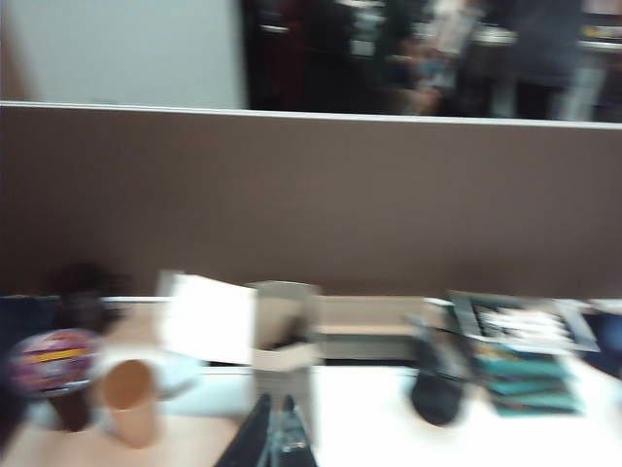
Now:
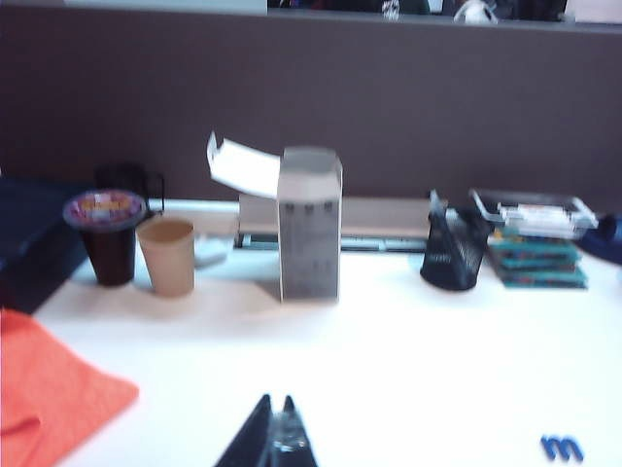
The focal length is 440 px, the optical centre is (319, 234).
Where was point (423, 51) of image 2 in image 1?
[408, 159]
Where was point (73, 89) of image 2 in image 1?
[26, 200]
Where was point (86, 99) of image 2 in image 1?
[41, 209]
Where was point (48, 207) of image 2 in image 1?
out of view
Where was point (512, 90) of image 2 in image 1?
[503, 195]
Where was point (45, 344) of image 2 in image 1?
out of view
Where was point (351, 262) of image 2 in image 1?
[333, 380]
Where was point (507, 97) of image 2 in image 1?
[498, 201]
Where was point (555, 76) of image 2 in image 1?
[549, 181]
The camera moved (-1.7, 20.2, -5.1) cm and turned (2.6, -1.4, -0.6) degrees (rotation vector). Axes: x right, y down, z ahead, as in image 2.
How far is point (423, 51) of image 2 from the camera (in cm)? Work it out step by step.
Match in image 1: (408, 159)
Lens distortion: small
Corrected for the turn = (408, 159) rotated by (-2.6, 1.4, 0.6) degrees = (419, 180)
Disparity in y = 180 - 51 = 129 px
Pixels from centre = 180 - 234 = -54 px
Depth = (focal length · move down - pixels from centre · move ahead) / disparity = (440 · 20.2 - (-54) · (-5.1)) / 129 = (8888 - 275.4) / 129 = 8612.6 / 129 = 66.8 cm
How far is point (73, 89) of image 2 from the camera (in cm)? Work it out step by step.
Match in image 1: (26, 200)
Lens distortion: small
Corrected for the turn = (26, 200) rotated by (-2.6, 1.4, 0.6) degrees = (42, 217)
Disparity in y = 217 - 89 = 128 px
Pixels from centre = 217 - 234 = -17 px
Depth = (focal length · move down - pixels from centre · move ahead) / disparity = (440 · 20.2 - (-17) · (-5.1)) / 128 = (8888 - 86.7) / 128 = 8801.3 / 128 = 68.8 cm
